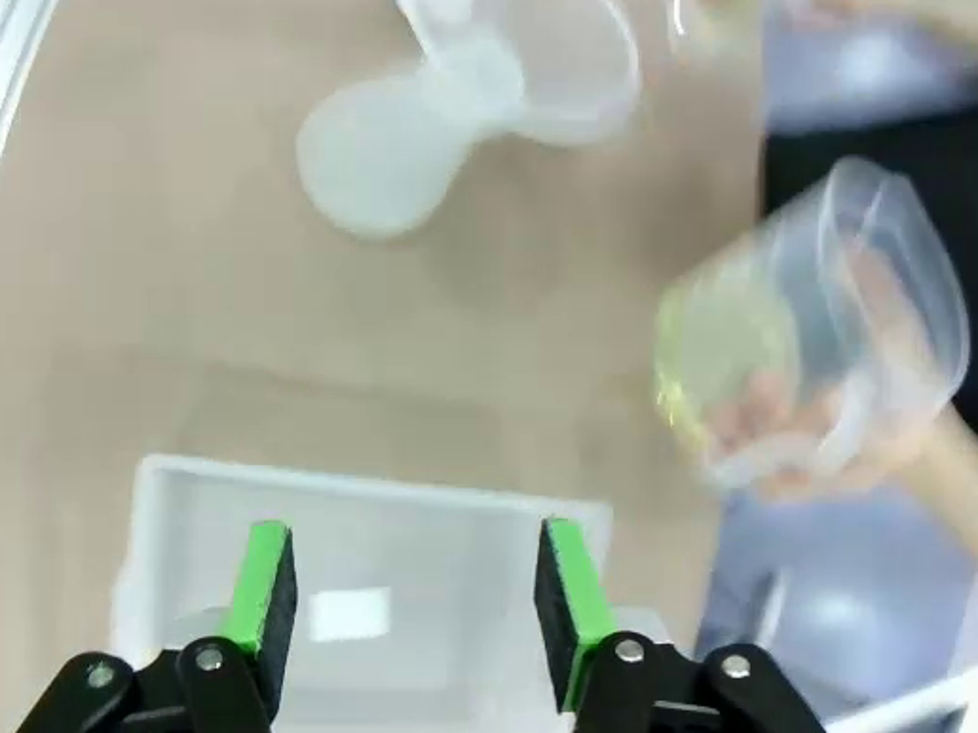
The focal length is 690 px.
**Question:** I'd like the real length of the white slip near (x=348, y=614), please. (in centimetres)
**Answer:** 5.7cm

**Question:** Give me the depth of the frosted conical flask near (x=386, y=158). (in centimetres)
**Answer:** 44.4cm

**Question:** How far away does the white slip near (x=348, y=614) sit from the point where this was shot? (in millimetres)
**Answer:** 450mm

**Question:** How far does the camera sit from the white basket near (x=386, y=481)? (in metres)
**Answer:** 0.456m

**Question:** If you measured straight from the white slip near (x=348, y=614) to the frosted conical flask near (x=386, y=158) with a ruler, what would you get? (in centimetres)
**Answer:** 30.9cm

